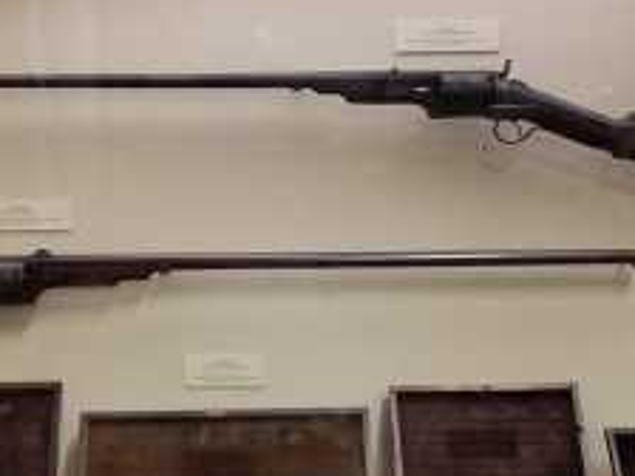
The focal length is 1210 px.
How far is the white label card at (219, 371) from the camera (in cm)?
207.8
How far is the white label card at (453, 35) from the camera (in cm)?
201.6
